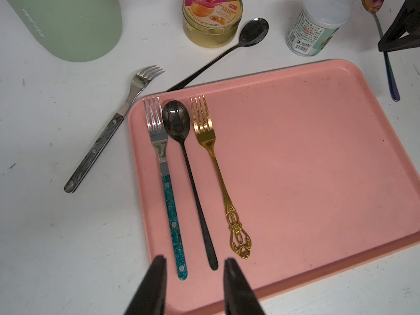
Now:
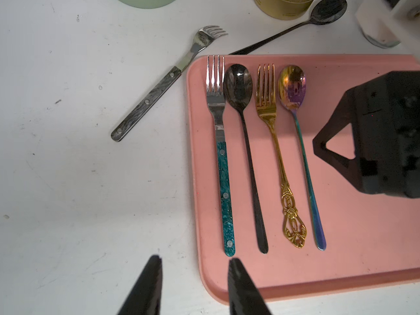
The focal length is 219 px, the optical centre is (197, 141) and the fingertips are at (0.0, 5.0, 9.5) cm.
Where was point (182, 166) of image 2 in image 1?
[133, 204]
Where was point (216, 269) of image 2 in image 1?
[173, 294]
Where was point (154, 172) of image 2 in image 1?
[108, 214]
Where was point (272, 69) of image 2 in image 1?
[203, 100]
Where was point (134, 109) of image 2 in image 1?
[83, 160]
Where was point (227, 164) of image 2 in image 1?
[172, 194]
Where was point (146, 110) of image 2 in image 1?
[94, 158]
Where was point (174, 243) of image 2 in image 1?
[133, 278]
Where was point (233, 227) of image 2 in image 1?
[183, 253]
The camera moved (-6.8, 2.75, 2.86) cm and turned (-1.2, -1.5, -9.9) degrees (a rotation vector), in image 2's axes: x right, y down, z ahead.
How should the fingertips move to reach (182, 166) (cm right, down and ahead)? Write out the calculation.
Match in image 1: (133, 204)
Lens distortion: small
Without the rotation = (133, 204) rotated by (1.2, 1.5, 9.9) degrees = (130, 187)
Parallax in x = 130 - 182 = -52 px
Pixels from centre = 130 - 197 = -67 px
Depth = (focal length * move right - pixels from centre * move ahead) / parallax = (219 * (-6.8) - (-67) * 2.86) / (-52) = (-1489.2 - (-191.62)) / (-52) = -1297.58 / (-52) = 25.0 cm
Right of the camera ≈ -1.7 cm
Down from the camera ≈ 2.7 cm
From the fingertips = (right, down, depth) - fingertips = (-1.7, 2.7, 25.0) - (0.0, 5.0, 9.5) = (-1.7, -2.3, 15.5) cm
Would the fingertips close on that exact spot? no
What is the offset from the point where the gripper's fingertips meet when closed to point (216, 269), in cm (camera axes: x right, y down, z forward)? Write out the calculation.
Match in image 1: (173, 294)
Lens distortion: small
Without the rotation = (173, 294) rotated by (1.2, 1.5, 9.9) degrees = (154, 281)
Parallax in x = 154 - 216 = -62 px
Pixels from centre = 154 - 197 = -43 px
Depth = (focal length * move right - pixels from centre * move ahead) / parallax = (219 * (-6.8) - (-43) * 2.86) / (-62) = (-1489.2 - (-122.98)) / (-62) = -1366.22 / (-62) = 22.0 cm
Right of the camera ≈ 2.0 cm
Down from the camera ≈ 12.0 cm
From the fingertips = (right, down, depth) - fingertips = (2.0, 12.0, 22.0) - (0.0, 5.0, 9.5) = (2.0, 7.0, 12.5) cm
Would the fingertips close on that exact spot? no
